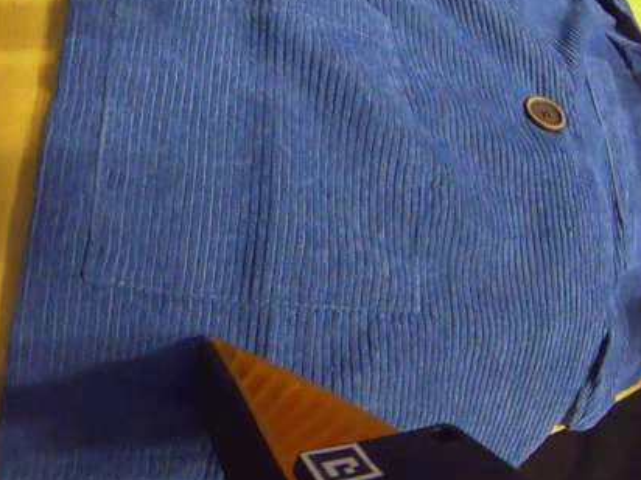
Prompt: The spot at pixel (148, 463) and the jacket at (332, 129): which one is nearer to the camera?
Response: The spot at pixel (148, 463).

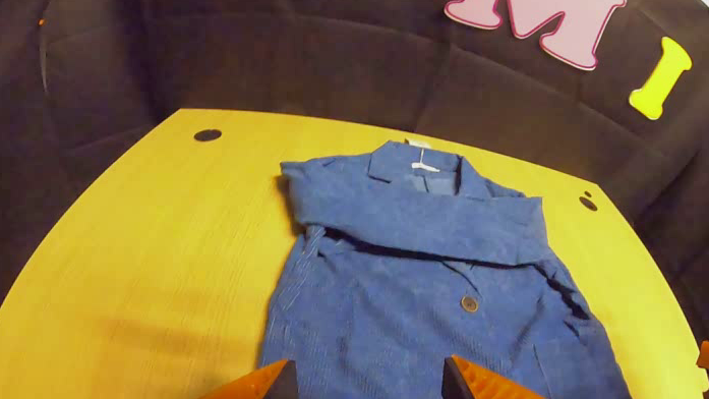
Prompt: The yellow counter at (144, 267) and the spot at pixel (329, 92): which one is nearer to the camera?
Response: The yellow counter at (144, 267).

